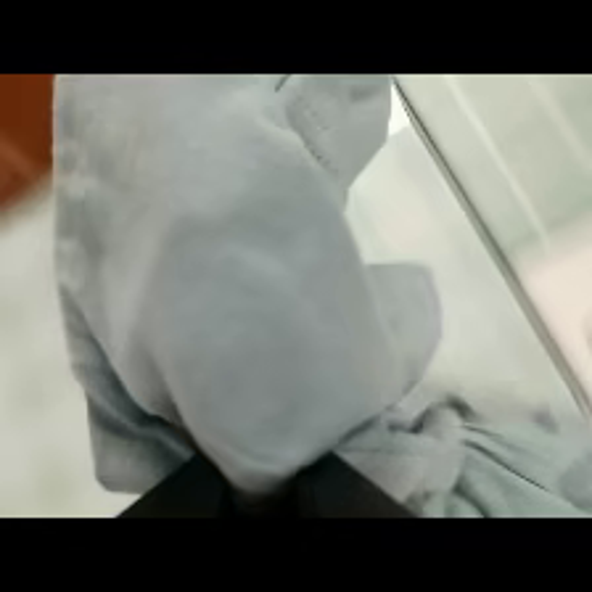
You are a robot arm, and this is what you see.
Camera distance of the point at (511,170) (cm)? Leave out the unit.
50.9
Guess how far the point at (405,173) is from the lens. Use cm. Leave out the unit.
52.8
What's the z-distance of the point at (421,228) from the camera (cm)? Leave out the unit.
51.2
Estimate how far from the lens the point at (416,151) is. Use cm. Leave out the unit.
53.3
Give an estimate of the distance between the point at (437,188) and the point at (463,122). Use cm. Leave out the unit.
6.7
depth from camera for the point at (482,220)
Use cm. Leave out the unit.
50.4
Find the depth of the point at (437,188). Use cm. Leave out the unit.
51.9
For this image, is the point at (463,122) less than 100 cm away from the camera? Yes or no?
yes
